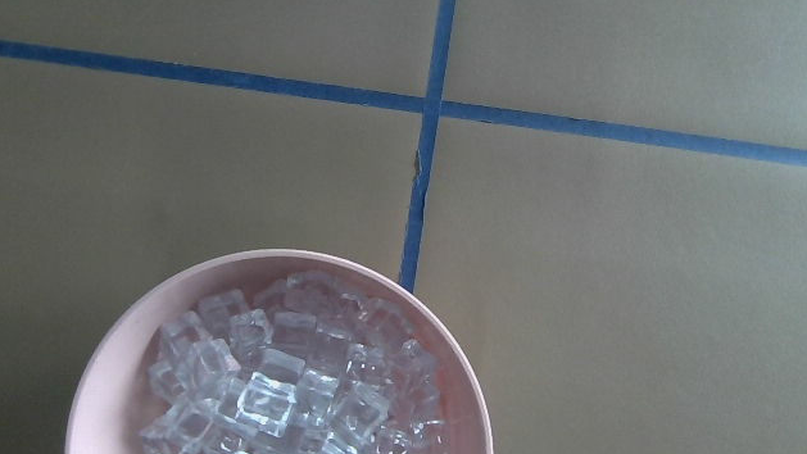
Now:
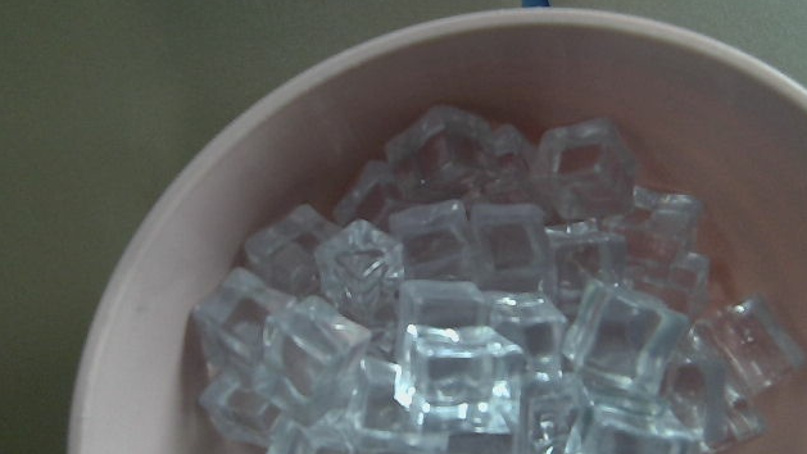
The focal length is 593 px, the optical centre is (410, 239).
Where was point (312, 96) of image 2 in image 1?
[242, 260]
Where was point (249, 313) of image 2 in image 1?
[189, 334]
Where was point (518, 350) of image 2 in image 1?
[308, 402]
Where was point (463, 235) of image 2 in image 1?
[310, 335]
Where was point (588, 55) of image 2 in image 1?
[373, 281]
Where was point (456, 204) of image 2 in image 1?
[312, 318]
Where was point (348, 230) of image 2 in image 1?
[253, 312]
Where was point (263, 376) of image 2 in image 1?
[182, 369]
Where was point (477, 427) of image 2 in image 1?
[269, 431]
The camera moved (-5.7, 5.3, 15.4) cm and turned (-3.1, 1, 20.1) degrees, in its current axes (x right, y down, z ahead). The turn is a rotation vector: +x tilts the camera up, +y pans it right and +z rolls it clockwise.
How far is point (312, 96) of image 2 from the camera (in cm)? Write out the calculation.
Match in image 1: (242, 260)
Lens distortion: small
Without the rotation = (242, 260) rotated by (3.1, -1, -20.1) degrees = (243, 287)
Shift in y = 287 - 96 = 191 px
Pixels from centre = 287 - 239 = 48 px
Depth = (focal length * move down - pixels from centre * move ahead) / shift = (593 * 5.3 - 48 * 15.4) / 191 = (3142.9 - 739.2) / 191 = 2403.7 / 191 = 12.6 cm
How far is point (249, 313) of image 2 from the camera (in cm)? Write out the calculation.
Match in image 1: (189, 334)
Lens distortion: small
Without the rotation = (189, 334) rotated by (3.1, -1, -20.1) degrees = (220, 374)
Shift in y = 374 - 313 = 61 px
Pixels from centre = 374 - 239 = 135 px
Depth = (focal length * move down - pixels from centre * move ahead) / shift = (593 * 5.3 - 135 * 15.4) / 61 = (3142.9 - 2079) / 61 = 1063.9 / 61 = 17.4 cm
